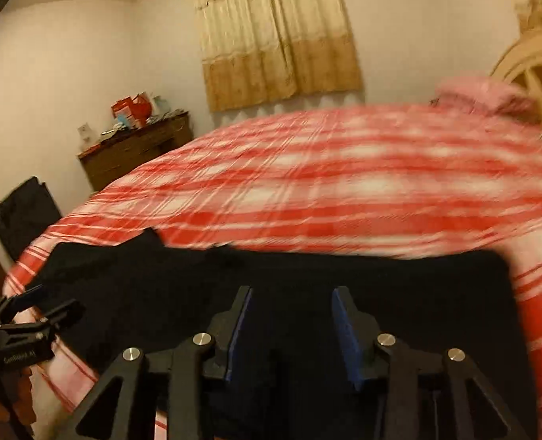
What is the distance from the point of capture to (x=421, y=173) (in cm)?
30.9

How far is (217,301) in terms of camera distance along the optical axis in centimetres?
18.4

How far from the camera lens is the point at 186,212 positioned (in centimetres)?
35.8

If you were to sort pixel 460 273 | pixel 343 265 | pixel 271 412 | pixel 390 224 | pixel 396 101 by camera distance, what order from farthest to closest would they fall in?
pixel 396 101 → pixel 390 224 → pixel 343 265 → pixel 460 273 → pixel 271 412

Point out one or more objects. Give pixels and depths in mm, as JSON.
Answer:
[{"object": "wooden dresser", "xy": [138, 150], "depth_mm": 1862}]

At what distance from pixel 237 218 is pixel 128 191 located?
1.388 ft

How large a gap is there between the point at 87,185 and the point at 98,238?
2.106 m

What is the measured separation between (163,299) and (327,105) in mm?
2264

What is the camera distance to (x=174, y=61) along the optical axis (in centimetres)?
219.9

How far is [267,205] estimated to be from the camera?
322 millimetres

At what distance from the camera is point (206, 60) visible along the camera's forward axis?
207.8 centimetres

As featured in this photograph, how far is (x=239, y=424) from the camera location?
98 mm

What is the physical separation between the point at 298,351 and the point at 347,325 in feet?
0.186

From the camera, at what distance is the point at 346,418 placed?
0.286 ft

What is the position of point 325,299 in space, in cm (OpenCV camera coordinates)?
(3.7, 5.4, 15.8)

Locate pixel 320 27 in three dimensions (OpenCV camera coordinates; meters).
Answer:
(0.396, -1.721, 1.641)

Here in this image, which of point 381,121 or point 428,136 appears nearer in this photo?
point 428,136

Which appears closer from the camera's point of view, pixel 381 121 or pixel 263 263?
pixel 263 263
